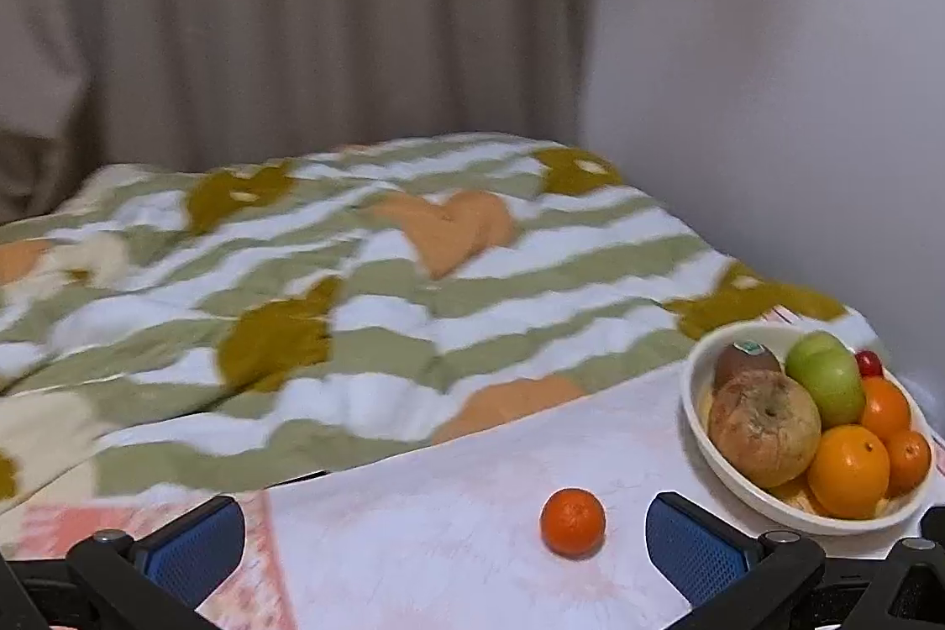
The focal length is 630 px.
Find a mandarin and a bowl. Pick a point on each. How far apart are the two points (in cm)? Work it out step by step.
Mandarin: pixel (571, 521), depth ≈ 32.3 cm
Bowl: pixel (764, 497), depth ≈ 31.9 cm
Gap across the image ≈ 11.4 cm
Depth gap = 32.3 - 31.9 = 0.4 cm
Distance = √(gap across the image² + depth gap²) = √(11.4² + 0.4²) = 11.4 cm
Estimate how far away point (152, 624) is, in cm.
7.1
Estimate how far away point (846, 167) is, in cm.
80.1
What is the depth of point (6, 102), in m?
0.886
